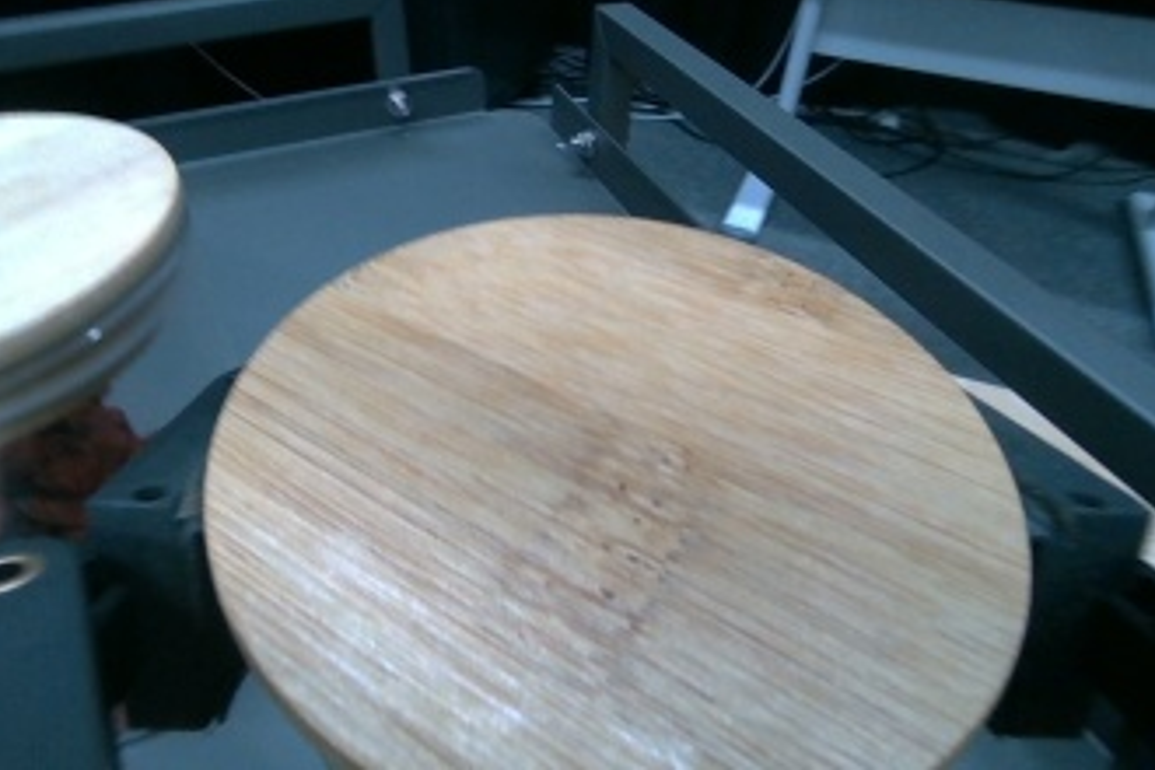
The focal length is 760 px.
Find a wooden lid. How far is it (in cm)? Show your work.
Position in the image: (607, 509)
Edges: (204, 491), (1016, 491)
Span in pixels = 1016 - 204 = 812 px
True span ≈ 7.0 cm
Distance from the camera = focal length · true span / span in pixels = 760 · 7.0 / 812 = 6.6 cm
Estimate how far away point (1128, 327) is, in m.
1.32
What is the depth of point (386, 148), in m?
0.29
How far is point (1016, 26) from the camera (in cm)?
142.9
